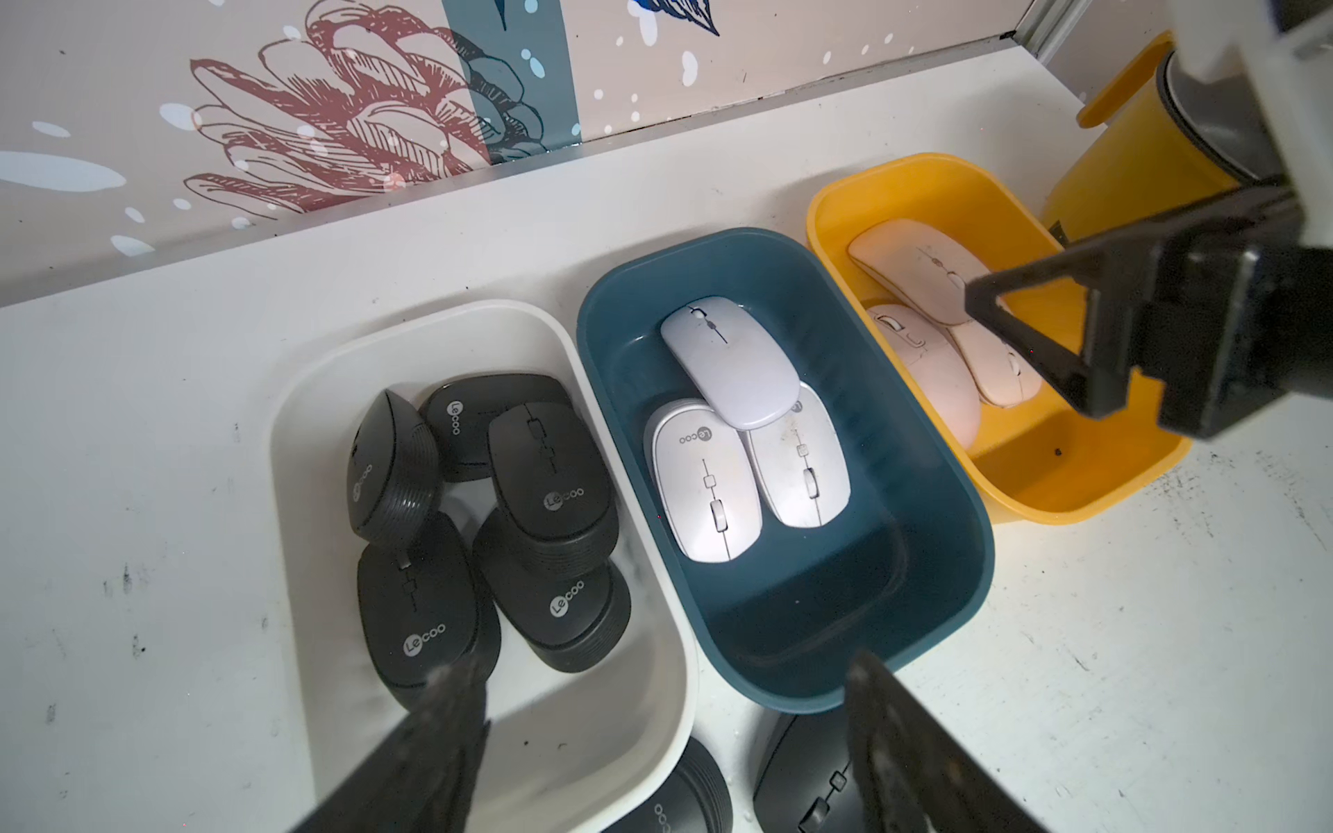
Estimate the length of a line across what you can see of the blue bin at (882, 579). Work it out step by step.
Actual size ~ 24.6 cm
Opposite edges: (649, 255), (898, 667)
Apparent size = sqrt((898 - 649)**2 + (667 - 255)**2) = 481 px
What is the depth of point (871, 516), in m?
0.30
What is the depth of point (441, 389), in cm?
28.9
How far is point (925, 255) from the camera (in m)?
0.34
